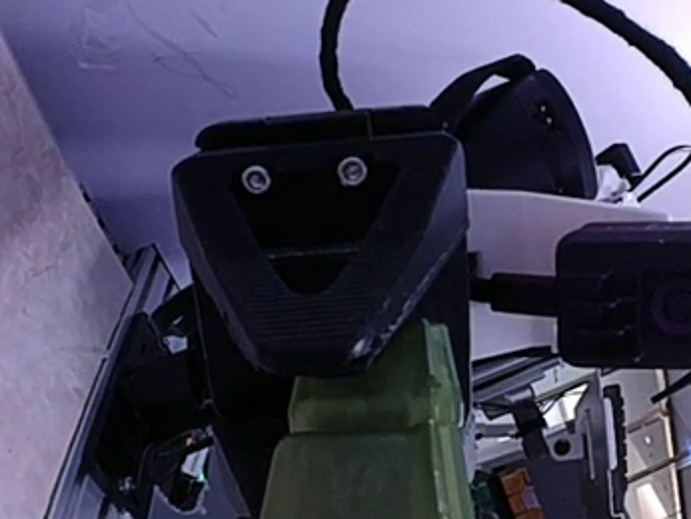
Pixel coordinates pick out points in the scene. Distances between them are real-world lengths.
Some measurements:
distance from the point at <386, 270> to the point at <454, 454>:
37 mm
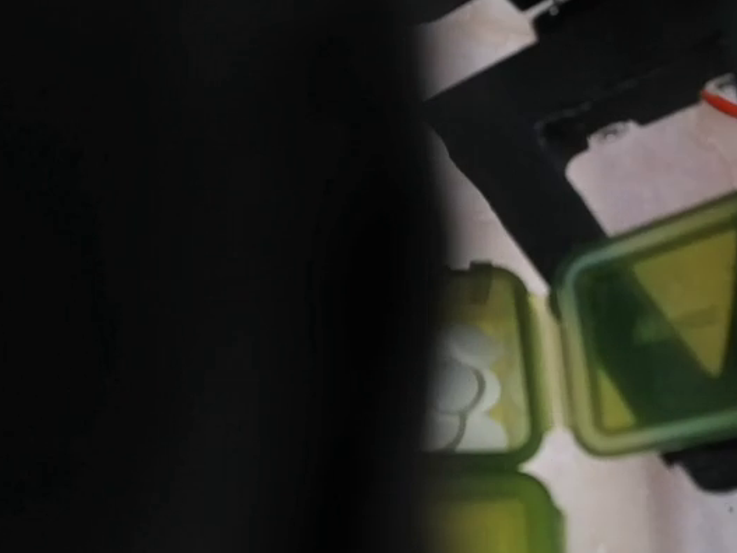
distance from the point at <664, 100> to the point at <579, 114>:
14 mm
